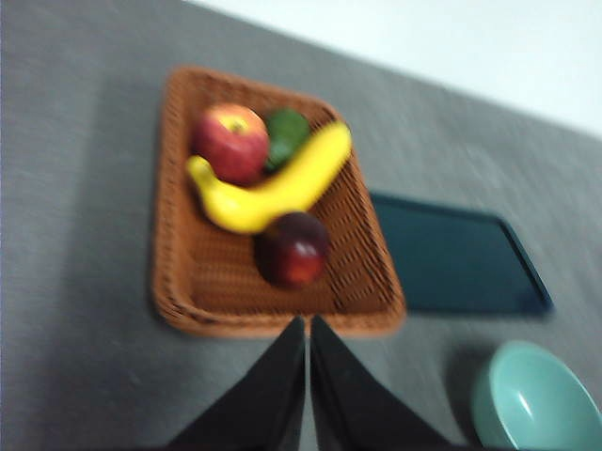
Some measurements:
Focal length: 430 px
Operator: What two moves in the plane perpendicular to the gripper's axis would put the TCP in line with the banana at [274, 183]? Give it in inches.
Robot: Left 1.3in; down 1.2in.
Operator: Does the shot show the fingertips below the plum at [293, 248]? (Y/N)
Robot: Y.
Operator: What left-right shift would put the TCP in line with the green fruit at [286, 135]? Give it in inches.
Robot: Left 0.9in.
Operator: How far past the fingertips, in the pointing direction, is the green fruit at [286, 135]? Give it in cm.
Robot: 32.4cm.
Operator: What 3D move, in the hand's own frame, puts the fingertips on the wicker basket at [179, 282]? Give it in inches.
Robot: Left 3.5in; down 2.6in; forward 6.1in.
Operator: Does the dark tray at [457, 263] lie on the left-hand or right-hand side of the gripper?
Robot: Right.
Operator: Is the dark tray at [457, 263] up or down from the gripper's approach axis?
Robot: Down.
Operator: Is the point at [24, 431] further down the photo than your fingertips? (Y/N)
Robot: Y.
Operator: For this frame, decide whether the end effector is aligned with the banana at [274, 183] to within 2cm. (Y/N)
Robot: N.
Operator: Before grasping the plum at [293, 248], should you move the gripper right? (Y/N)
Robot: N.
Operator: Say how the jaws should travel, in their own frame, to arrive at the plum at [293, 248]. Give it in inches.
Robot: Left 0.5in; down 2.5in; forward 8.0in.
